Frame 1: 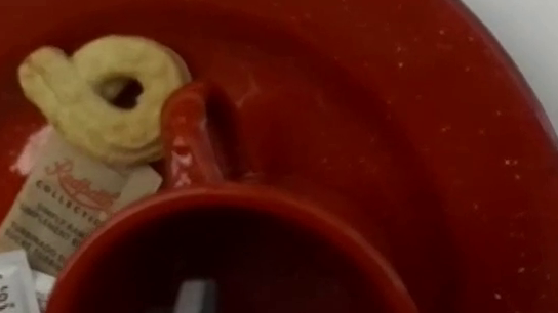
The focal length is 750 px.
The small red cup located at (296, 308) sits 10 inches from the camera.
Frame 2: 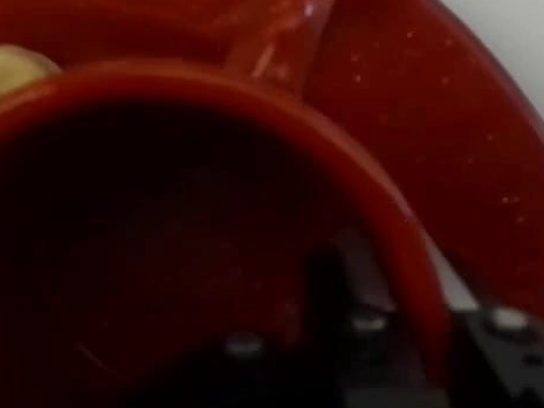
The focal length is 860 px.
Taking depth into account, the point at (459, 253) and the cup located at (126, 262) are 3 inches apart.
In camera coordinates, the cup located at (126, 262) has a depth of 8 inches.
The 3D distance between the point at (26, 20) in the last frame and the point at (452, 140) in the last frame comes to 4 inches.
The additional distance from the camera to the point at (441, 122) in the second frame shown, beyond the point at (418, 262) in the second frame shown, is 2 inches.
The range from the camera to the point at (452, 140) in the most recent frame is 8 inches.
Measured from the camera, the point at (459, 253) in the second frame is 8 inches away.
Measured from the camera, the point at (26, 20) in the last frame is 8 inches away.
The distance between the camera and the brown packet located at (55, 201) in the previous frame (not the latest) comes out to 10 inches.
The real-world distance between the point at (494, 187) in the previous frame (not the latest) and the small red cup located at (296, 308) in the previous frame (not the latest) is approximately 3 inches.
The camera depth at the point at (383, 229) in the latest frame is 6 inches.
